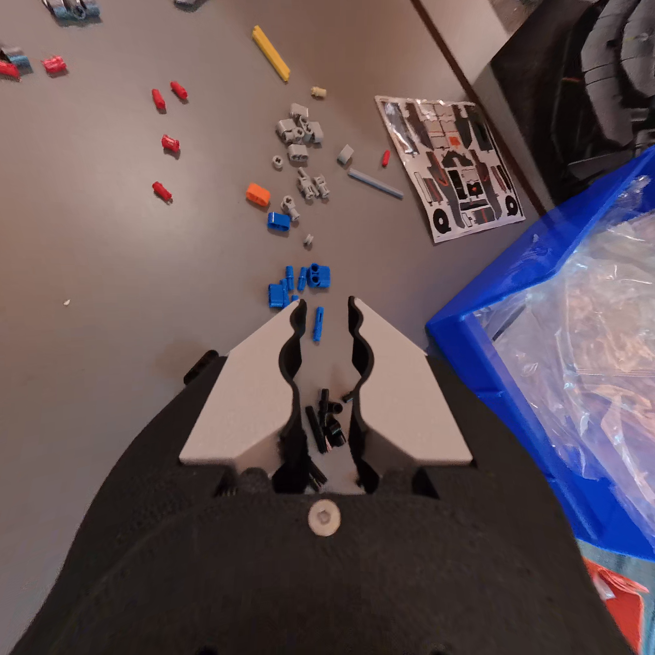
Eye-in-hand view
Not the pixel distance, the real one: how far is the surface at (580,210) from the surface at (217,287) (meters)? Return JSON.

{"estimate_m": 0.286}

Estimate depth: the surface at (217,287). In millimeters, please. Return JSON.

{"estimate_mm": 171}

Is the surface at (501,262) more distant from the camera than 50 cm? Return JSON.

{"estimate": false}

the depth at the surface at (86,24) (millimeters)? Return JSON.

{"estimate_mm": 166}

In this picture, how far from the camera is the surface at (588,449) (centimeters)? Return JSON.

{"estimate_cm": 18.6}

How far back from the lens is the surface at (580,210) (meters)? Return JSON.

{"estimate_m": 0.221}

